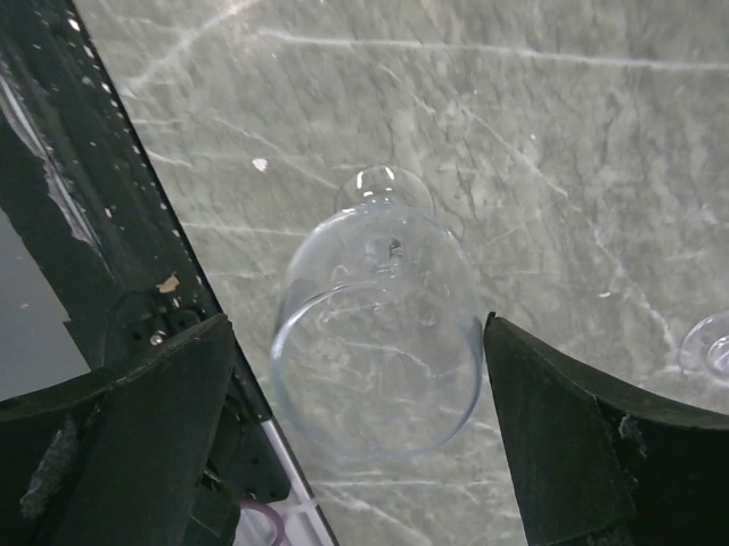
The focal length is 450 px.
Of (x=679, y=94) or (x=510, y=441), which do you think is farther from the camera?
(x=679, y=94)

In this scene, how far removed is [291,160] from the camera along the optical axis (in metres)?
0.303

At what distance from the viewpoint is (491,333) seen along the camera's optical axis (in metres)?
0.139

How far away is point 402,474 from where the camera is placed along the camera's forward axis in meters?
0.399

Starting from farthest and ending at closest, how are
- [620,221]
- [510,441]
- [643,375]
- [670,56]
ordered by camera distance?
1. [643,375]
2. [620,221]
3. [670,56]
4. [510,441]

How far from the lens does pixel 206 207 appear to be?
317 mm

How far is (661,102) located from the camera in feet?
0.916

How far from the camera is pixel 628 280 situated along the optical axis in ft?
1.059

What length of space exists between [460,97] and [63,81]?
25.8 centimetres

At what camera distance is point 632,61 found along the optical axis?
0.891ft

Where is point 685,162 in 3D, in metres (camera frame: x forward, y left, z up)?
(0.291, -0.205, 0.072)

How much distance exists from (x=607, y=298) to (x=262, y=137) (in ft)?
0.892

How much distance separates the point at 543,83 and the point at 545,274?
5.11 inches

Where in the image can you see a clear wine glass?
[382, 330]

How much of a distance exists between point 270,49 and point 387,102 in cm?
8.0

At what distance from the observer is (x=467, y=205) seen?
0.308 metres

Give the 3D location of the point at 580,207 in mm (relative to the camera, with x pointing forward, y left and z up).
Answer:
(305, -142, 43)
